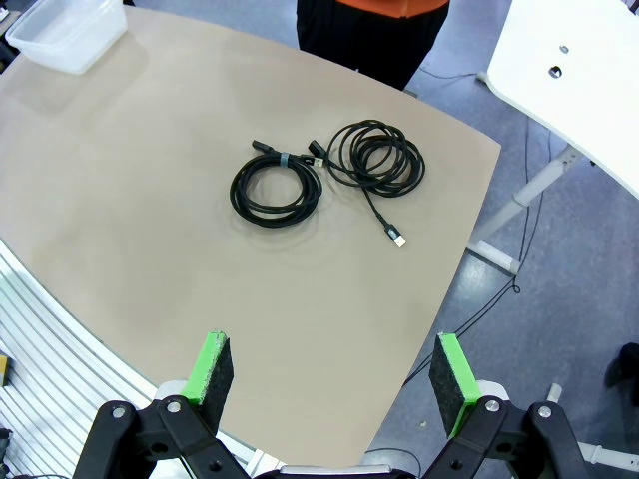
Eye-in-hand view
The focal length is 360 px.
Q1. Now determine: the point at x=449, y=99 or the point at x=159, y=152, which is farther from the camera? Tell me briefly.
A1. The point at x=449, y=99.

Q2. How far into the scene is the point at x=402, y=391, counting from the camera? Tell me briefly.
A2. About 1.29 m.

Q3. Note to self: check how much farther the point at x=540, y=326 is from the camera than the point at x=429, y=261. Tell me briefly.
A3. My estimate is 0.85 m.

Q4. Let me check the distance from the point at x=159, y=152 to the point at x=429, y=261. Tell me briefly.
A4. Looks like 0.46 m.

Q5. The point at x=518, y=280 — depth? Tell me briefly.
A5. Its depth is about 1.40 m.

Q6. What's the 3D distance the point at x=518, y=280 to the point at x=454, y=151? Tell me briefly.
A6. It comes to 1.11 m.

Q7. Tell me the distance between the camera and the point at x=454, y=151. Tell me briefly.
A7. Looks like 0.55 m.

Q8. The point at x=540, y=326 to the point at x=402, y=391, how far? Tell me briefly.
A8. It's about 0.68 m.

